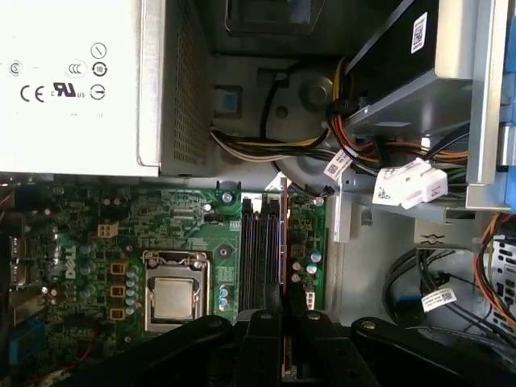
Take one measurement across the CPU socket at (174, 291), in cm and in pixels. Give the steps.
Actual size ≈ 4.9 cm
Edge pixels: (145, 291), (208, 291)
Size in pixels = 208 - 145 = 63 px
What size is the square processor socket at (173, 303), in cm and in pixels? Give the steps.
Actual size ≈ 3.4 cm
Edge pixels: (173, 278), (173, 319)
Size in pixels = 319 - 278 = 41 px
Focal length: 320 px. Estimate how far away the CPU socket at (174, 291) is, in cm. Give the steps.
Distance from the camera = focal length · actual size / size in pixels = 320 · 4.9 / 63 = 24.9 cm
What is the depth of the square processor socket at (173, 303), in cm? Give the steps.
Distance from the camera = focal length · actual size / size in pixels = 320 · 3.4 / 41 = 26.5 cm
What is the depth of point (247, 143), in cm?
24.5
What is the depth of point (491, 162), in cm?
10.3
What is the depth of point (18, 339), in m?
0.23
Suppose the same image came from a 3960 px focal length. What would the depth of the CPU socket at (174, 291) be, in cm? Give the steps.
Distance from the camera = focal length · actual size / size in pixels = 3960 · 4.9 / 63 = 308.0 cm
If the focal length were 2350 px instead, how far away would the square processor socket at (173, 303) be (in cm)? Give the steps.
Distance from the camera = focal length · actual size / size in pixels = 2350 · 3.4 / 41 = 194.9 cm
